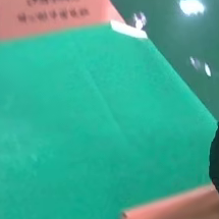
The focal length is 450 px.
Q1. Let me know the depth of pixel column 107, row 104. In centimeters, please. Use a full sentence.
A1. The camera sees pixel column 107, row 104 at a depth of 72.5 centimeters.

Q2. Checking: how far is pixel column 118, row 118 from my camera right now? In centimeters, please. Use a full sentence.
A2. In camera coordinates, pixel column 118, row 118 has a depth of 70.2 centimeters.

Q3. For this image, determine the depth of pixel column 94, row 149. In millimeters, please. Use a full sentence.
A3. Relative to the camera, pixel column 94, row 149 sits at a depth of 649 millimeters.

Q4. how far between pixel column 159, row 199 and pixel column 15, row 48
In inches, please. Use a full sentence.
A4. The real-world distance between pixel column 159, row 199 and pixel column 15, row 48 is approximately 15.9 inches.

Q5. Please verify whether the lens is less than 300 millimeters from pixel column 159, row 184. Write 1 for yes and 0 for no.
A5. 0

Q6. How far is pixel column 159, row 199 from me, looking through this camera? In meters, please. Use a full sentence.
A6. In this image, the depth of pixel column 159, row 199 is roughly 0.594 meters.

